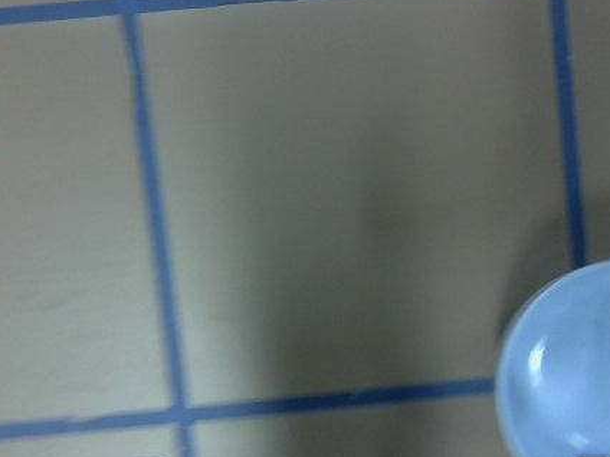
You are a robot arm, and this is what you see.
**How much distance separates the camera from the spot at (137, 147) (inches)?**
The distance between the lens and the spot at (137, 147) is 15.1 inches.

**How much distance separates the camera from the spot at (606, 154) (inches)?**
The distance between the lens and the spot at (606, 154) is 15.2 inches.

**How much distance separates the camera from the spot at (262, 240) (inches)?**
The distance between the lens and the spot at (262, 240) is 15.2 inches.

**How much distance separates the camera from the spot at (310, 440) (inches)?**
The distance between the lens and the spot at (310, 440) is 15.4 inches.

